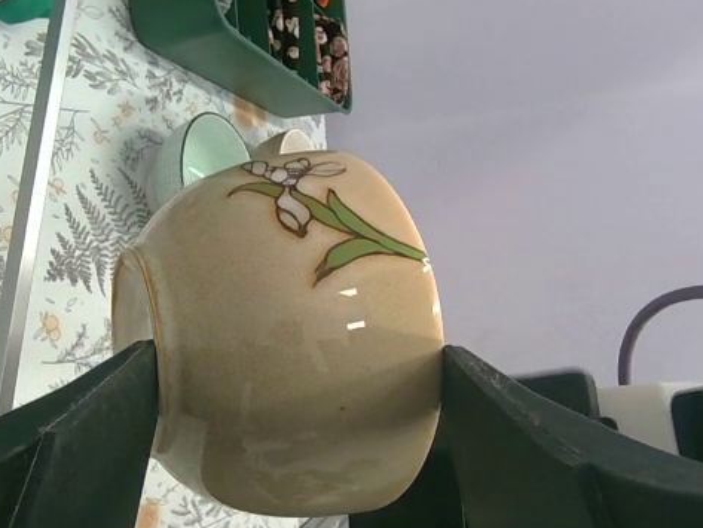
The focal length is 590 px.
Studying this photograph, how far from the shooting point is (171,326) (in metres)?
0.136

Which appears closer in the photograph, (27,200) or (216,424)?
(216,424)

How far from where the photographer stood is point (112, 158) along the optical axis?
416 mm

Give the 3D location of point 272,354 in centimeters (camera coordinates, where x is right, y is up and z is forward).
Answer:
(-1.8, -2.1, 13.2)

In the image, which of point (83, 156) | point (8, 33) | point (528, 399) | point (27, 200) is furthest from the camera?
point (83, 156)

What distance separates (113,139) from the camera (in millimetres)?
419

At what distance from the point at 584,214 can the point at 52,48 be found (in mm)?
682

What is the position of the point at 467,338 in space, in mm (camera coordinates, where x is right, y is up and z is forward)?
(160, -104, 824)

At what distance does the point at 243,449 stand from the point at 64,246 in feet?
0.943

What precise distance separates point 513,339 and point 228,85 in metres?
0.500

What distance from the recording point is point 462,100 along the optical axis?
2.708 ft

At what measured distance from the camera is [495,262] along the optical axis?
0.813 metres

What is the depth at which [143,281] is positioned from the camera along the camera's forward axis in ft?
0.472

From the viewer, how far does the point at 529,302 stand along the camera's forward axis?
799 millimetres

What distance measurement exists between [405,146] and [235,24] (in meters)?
0.416

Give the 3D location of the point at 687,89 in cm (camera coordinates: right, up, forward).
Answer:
(40.6, 21.0, 74.2)

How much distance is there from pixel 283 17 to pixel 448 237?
386 mm

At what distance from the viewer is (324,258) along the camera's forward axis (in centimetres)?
13.9

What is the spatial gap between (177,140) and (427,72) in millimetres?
522

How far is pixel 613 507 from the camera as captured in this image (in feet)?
0.224

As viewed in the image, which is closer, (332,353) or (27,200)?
(332,353)

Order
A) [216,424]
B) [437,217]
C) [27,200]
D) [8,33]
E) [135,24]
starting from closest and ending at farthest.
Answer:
[216,424]
[27,200]
[8,33]
[135,24]
[437,217]

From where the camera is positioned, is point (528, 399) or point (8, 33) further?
point (8, 33)
